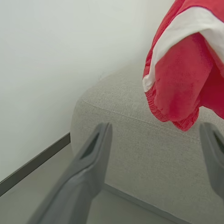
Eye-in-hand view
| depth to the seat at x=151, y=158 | 47.7 centimetres |
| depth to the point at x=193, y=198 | 44.6 centimetres |
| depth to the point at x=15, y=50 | 70.9 centimetres |
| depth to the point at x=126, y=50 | 114.8 centimetres |
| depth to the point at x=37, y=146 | 86.6 centimetres |
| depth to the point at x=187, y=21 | 20.7 centimetres |
